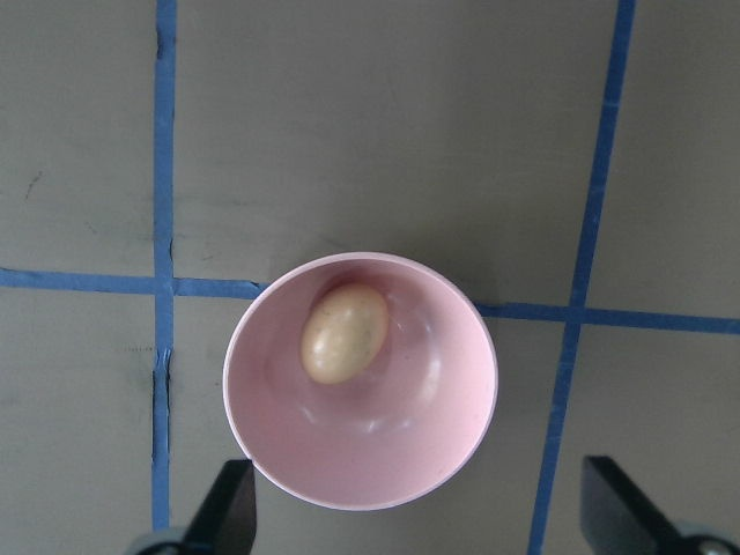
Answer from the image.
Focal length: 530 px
The side offset from the fingertips to the egg works out to 3 centimeters to the left.
The axial distance from the jaws to the egg is 12 centimeters.
